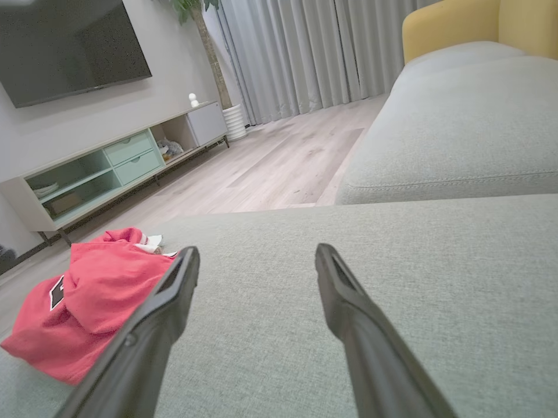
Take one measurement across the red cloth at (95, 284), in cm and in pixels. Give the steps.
Actual size ≈ 20.8 cm
Edge pixels: (32, 365), (139, 230)
Apparent size = √((139 - 32)² + (365 - 230)²) = 172 px
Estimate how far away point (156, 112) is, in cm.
270.1
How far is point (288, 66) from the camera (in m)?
3.40
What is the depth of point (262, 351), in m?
0.21
